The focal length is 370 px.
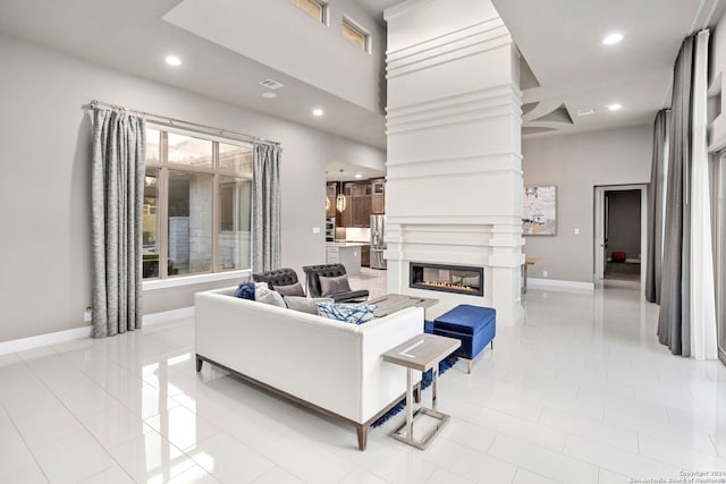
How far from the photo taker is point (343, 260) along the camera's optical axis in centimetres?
1016

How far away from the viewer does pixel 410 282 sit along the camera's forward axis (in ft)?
20.2

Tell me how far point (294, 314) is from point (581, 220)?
758 cm

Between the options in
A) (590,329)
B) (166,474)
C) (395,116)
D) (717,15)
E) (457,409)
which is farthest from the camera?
(395,116)

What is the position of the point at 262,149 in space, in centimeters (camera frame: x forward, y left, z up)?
(641, 172, 160)

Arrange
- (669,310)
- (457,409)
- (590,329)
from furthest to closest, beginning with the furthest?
(590,329) > (669,310) > (457,409)

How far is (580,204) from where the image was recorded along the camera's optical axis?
317 inches

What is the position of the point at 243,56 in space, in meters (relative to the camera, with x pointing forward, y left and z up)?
(4.34, 1.39, 2.16)

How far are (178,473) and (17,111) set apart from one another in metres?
4.24

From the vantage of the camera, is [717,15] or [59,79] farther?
[59,79]

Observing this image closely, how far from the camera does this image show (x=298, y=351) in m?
2.60

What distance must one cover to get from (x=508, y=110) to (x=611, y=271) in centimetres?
846

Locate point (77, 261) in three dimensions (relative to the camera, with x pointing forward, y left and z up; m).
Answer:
(4.46, 3.41, -0.23)

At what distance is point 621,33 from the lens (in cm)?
382

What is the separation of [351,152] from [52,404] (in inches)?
269

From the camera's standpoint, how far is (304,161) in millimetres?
7293

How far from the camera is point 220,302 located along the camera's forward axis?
10.6 feet

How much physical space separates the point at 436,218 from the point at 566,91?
266cm

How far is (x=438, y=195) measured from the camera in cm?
565

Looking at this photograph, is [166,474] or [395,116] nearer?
[166,474]

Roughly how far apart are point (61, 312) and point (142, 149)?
2189 mm

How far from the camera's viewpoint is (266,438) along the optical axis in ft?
7.98
